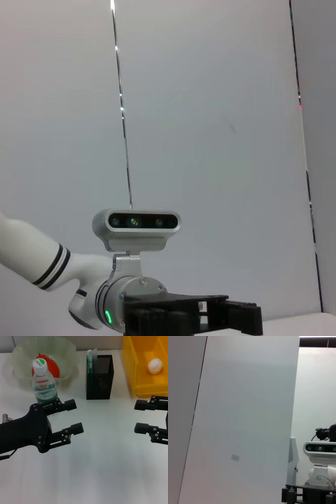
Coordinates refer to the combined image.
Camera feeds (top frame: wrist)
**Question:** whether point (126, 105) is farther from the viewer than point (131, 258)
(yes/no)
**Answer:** yes

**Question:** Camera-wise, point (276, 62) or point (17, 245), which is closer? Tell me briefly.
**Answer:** Closer: point (17, 245)

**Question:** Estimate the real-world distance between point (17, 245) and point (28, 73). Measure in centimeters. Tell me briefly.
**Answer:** Close to 42.2 centimeters.

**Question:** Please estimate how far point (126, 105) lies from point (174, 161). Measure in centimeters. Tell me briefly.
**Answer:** Just about 15.1 centimeters.

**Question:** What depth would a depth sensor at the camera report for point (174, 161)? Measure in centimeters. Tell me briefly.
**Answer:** Approximately 87.7 centimeters.

